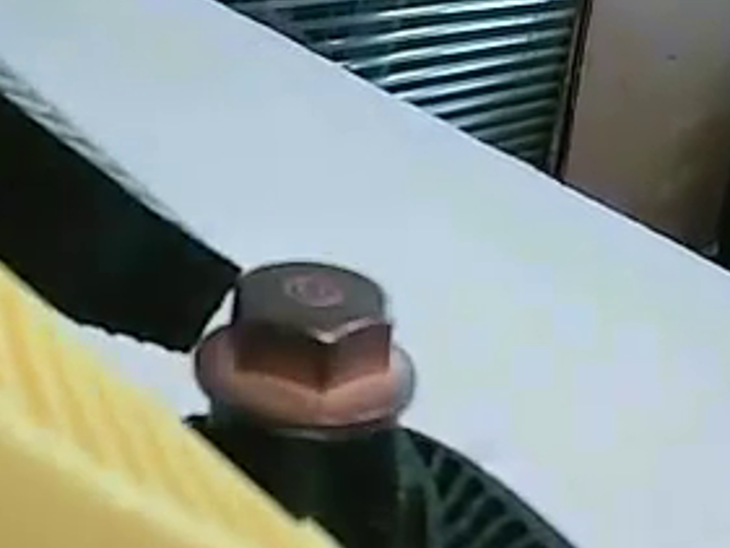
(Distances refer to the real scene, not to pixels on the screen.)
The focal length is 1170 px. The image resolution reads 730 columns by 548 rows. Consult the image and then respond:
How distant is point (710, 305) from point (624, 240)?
2.14 inches

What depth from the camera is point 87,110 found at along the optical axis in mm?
532

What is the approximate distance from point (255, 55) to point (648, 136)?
40.93 inches

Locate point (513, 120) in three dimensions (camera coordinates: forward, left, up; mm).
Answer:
(1482, -187, 194)

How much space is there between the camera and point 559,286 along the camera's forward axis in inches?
18.86

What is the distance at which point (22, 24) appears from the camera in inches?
23.98

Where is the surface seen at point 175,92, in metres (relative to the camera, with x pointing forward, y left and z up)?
(0.574, 0.094, 0.090)

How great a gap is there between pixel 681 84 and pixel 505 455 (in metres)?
1.300

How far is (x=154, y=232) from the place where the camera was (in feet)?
0.411

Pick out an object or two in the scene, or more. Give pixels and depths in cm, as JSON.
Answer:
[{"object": "black sleeve", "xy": [302, 466], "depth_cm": 11.5}, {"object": "copper bolt", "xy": [302, 336], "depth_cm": 11.2}]

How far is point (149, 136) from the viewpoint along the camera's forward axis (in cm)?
52.4

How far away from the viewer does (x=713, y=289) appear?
50.8cm

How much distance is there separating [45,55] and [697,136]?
126.6 centimetres

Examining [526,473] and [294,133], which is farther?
[294,133]

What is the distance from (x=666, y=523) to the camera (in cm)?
35.7

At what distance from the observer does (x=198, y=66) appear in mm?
611

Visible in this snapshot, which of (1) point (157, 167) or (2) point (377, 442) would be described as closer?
(2) point (377, 442)

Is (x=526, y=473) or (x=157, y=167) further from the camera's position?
(x=157, y=167)
